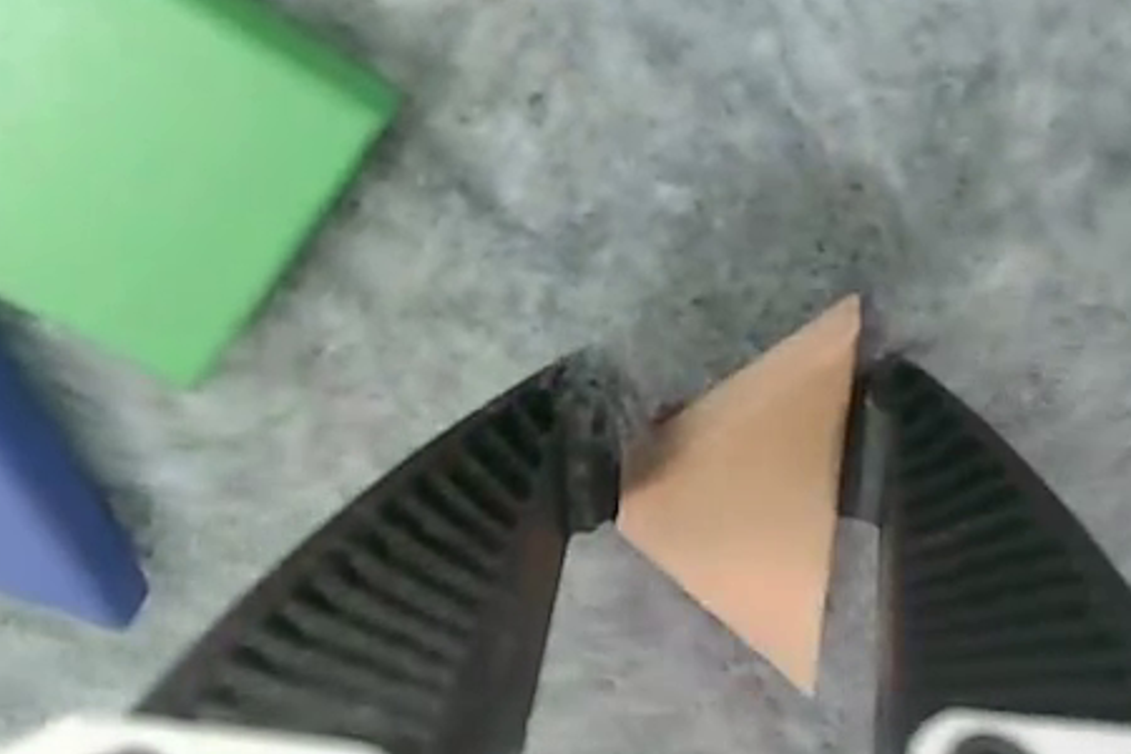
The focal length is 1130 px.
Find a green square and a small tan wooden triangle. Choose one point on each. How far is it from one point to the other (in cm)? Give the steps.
Green square: pixel (116, 144), depth ≈ 10.0 cm
Small tan wooden triangle: pixel (730, 511), depth ≈ 12.1 cm
Offset in the image plane ≈ 6.6 cm
Depth offset = 12.1 - 10.0 = 2.1 cm
Distance = √(offset in the image plane² + depth offset²) = √(6.6² + 2.1²) = 6.9 cm
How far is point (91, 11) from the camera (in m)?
0.10
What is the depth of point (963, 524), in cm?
9.9
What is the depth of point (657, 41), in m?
0.11
